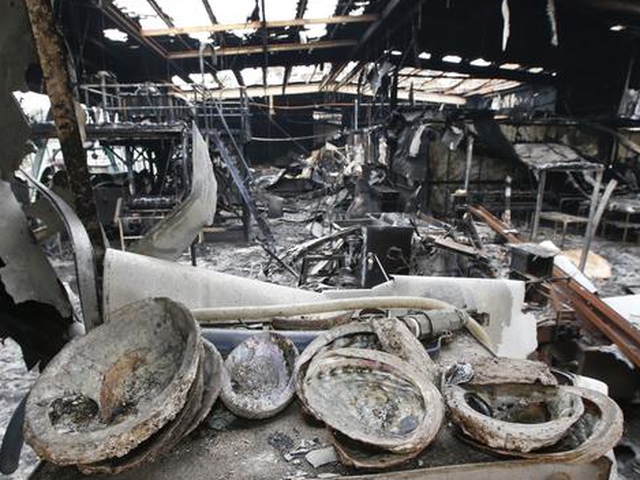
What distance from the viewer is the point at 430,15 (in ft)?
28.2

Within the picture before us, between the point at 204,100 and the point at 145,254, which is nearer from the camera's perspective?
the point at 145,254

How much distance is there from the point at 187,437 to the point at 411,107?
10.7 meters

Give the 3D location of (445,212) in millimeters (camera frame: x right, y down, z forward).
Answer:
(3615, -801, 10686)

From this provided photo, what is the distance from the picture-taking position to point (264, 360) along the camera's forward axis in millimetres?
1595

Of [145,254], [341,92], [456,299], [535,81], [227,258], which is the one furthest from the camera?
[341,92]

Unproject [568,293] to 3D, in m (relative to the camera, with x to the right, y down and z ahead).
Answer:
(2.89, 0.63, 4.32)

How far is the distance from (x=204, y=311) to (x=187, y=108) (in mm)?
7754

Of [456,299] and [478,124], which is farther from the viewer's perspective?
[478,124]

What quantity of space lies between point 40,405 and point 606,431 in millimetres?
1804

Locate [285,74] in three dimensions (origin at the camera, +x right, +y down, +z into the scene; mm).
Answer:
(-1179, -5745, 12930)

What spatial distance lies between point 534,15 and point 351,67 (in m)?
6.13

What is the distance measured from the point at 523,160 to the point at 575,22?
3434mm

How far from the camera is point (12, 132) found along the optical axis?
186cm

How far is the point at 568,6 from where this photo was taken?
7757mm

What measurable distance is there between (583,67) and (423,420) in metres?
14.2

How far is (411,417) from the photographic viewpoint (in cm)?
126

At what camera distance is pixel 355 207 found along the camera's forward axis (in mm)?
11310

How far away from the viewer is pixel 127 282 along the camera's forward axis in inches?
74.1

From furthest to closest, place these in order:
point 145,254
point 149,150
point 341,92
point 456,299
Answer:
point 341,92 → point 149,150 → point 456,299 → point 145,254

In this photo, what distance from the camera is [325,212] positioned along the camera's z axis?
12234 mm

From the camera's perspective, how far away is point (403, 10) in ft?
26.7

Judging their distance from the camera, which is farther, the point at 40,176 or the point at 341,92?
the point at 341,92
